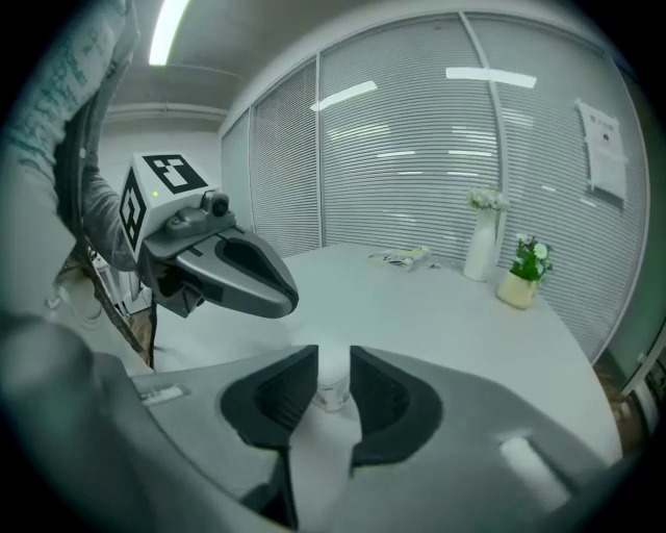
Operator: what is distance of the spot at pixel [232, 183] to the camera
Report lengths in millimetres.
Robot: 1974 millimetres
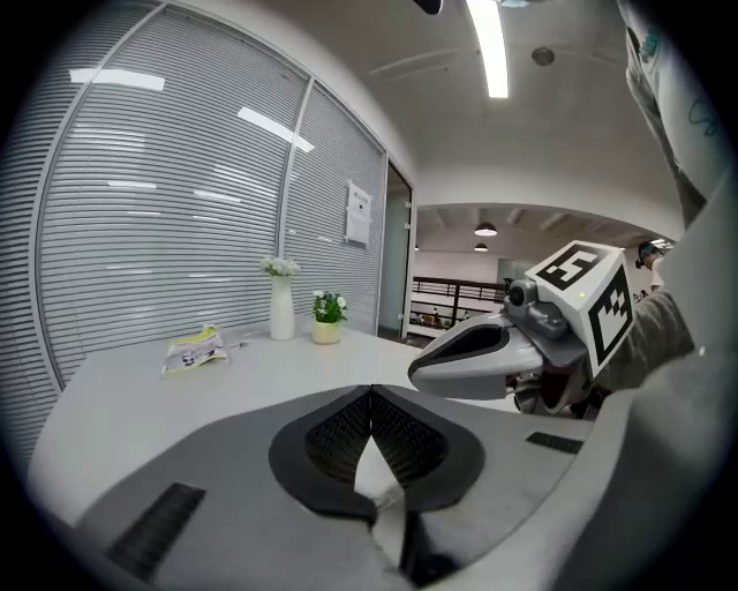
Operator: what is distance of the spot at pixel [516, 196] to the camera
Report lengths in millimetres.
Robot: 1777 millimetres
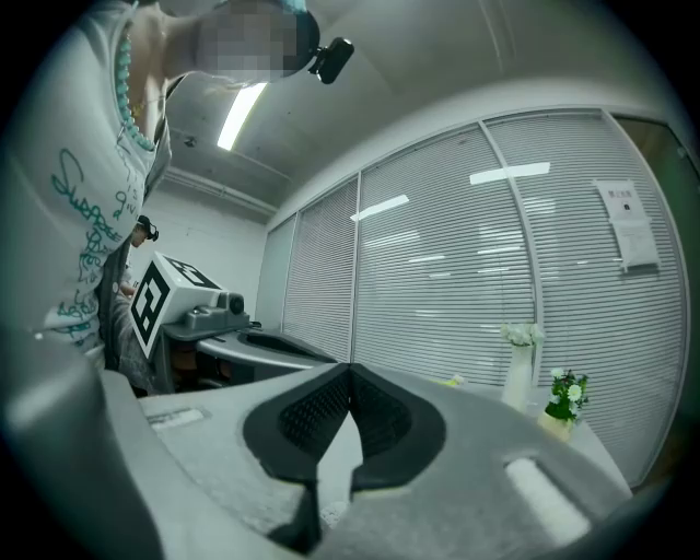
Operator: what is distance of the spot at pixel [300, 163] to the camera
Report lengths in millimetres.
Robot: 2412 millimetres
